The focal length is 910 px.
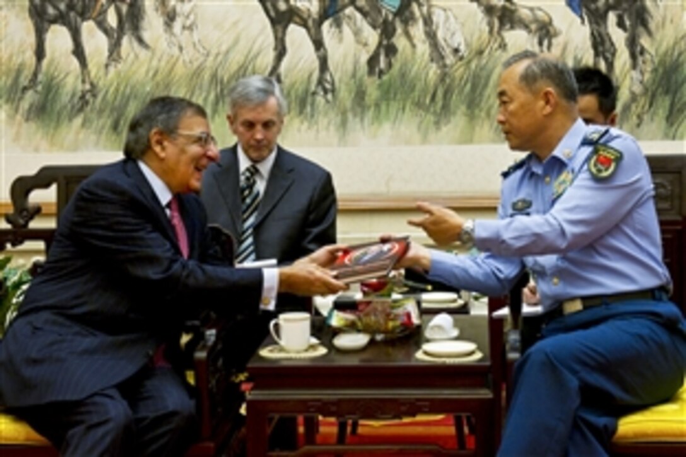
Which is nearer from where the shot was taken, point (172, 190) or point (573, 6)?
point (172, 190)

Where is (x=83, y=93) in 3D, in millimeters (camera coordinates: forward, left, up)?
(5062, 1447, 753)

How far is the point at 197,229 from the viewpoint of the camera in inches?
121

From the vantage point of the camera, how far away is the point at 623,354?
2.49 meters

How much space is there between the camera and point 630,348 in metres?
2.51

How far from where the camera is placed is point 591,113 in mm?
3840

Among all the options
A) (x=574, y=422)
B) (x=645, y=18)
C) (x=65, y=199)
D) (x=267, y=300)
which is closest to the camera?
(x=574, y=422)

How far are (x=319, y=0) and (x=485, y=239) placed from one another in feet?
8.56

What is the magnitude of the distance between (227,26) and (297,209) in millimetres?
1773

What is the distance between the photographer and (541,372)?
2.41 m

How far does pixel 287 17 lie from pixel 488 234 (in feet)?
8.69

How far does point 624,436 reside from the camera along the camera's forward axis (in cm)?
245

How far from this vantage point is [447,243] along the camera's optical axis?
9.07ft

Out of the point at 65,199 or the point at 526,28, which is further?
the point at 526,28

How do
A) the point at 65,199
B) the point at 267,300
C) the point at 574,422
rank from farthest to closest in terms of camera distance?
1. the point at 65,199
2. the point at 267,300
3. the point at 574,422

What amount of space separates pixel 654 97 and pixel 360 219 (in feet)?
5.62

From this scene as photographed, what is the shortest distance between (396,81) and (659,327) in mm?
2663

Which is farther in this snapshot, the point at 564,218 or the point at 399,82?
the point at 399,82

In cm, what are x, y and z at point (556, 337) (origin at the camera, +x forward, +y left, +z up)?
(253, -60, -30)

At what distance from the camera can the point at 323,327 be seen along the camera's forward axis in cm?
303

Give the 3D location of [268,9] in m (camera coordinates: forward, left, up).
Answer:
(4.96, 0.41, 1.20)

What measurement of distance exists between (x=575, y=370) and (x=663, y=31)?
3.01 metres

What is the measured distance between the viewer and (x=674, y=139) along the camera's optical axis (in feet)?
16.1
